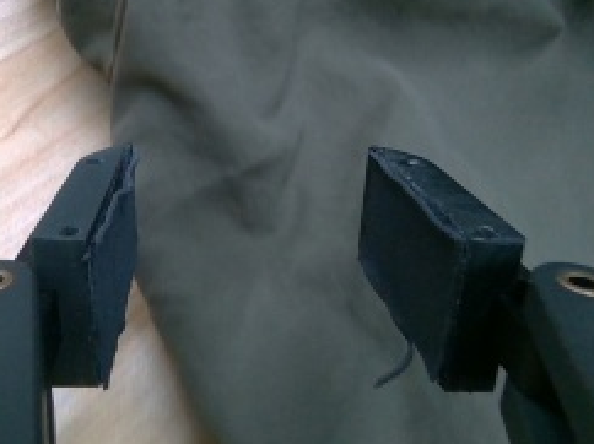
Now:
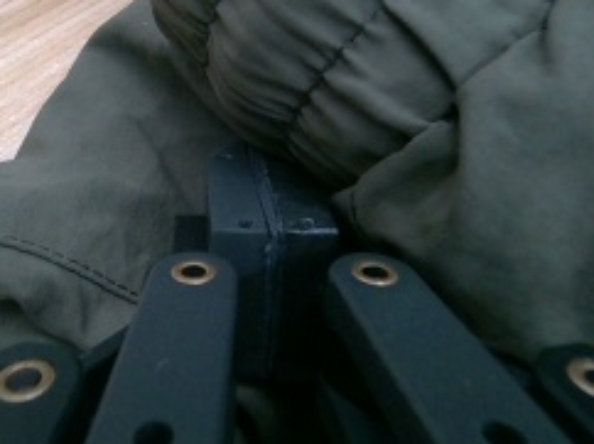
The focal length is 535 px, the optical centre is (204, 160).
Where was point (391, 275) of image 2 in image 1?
on the gripper
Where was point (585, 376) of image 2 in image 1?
on the gripper
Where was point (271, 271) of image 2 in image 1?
moved
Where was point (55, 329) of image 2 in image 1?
out of view
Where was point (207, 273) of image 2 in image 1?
on the gripper
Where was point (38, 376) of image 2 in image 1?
on the gripper
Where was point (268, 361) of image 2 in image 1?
moved
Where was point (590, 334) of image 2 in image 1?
out of view
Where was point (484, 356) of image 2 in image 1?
on the gripper
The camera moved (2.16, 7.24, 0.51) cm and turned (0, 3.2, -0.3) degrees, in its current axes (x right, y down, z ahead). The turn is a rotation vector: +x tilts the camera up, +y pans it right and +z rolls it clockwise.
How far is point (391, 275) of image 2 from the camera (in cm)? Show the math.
Match in image 1: it moves with the camera, so can't triangulate
Depth: about 7.0 cm
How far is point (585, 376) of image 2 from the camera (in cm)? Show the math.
Match in image 1: it moves with the camera, so can't triangulate
Depth: about 5.5 cm
